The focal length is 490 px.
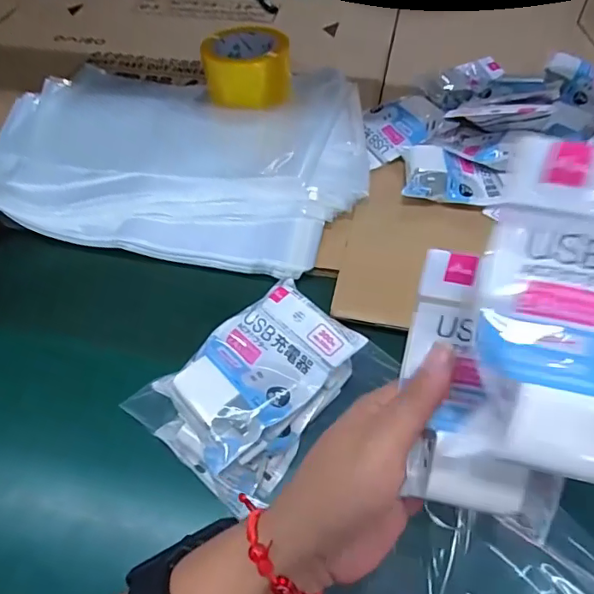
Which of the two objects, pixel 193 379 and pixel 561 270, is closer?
pixel 561 270

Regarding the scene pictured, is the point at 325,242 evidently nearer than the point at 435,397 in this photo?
No

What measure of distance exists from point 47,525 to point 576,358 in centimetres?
124.9

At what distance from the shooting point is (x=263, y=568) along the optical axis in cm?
22.2

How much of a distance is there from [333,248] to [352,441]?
270 millimetres

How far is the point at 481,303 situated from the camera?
0.194 metres

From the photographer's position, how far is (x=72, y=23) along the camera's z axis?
75.2cm

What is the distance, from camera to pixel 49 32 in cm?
74.0

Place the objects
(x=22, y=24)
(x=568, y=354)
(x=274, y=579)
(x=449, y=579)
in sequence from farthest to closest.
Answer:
(x=22, y=24) > (x=449, y=579) > (x=274, y=579) > (x=568, y=354)

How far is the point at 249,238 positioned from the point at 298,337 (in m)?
0.147

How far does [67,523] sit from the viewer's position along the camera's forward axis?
3.719ft

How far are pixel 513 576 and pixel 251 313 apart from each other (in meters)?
0.257

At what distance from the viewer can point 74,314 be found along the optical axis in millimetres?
677

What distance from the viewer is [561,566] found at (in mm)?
334

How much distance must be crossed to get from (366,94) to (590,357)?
0.543 metres

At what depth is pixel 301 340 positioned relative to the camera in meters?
0.368

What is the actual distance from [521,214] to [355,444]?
122mm

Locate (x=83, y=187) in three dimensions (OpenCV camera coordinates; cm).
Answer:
(-22.1, -11.3, 51.0)

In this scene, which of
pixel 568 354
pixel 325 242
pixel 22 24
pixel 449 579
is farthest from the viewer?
pixel 22 24

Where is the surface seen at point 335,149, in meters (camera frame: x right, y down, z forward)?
(0.040, -0.156, 0.519)

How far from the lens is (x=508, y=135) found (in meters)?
0.550

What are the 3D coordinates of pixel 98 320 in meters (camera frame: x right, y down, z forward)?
(-0.298, 0.035, 0.736)
